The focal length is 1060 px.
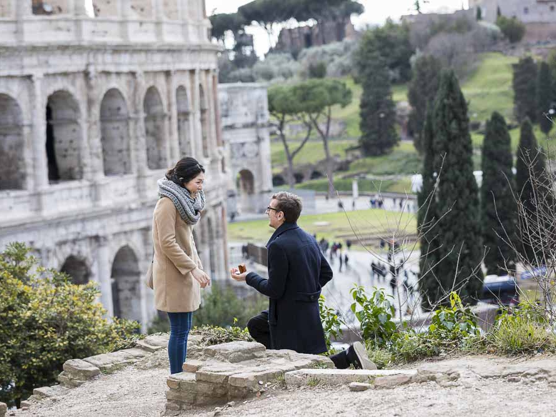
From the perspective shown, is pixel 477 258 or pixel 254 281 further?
pixel 477 258

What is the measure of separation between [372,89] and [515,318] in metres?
59.3

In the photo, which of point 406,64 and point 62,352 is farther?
point 406,64

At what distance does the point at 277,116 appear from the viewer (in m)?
68.9

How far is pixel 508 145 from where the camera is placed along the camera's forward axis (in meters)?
35.3

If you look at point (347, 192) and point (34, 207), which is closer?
point (34, 207)

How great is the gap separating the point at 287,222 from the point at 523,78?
60569 mm

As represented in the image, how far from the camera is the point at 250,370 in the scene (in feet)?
28.0

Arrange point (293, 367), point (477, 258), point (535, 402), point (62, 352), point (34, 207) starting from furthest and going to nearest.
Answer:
point (477, 258) > point (34, 207) > point (62, 352) > point (293, 367) > point (535, 402)

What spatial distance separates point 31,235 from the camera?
23.1 metres

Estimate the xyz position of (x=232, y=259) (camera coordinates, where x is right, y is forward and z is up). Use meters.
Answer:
(-1.80, 42.38, -2.05)

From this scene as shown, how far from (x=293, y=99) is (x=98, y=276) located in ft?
143

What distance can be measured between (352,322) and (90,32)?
40.0 feet

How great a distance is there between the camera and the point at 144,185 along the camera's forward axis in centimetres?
2679

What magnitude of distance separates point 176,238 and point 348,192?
5409 centimetres

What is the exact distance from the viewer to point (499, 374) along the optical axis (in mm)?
7873

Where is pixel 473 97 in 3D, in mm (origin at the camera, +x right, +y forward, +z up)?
(13255, 71731, 7538)

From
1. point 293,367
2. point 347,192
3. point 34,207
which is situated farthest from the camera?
point 347,192

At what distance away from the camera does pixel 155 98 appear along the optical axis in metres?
28.5

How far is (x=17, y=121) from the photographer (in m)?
23.8

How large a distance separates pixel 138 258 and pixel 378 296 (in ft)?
56.4

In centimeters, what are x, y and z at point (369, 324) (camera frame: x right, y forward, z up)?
(86, 1003, -110)

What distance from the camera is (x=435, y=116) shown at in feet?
98.5
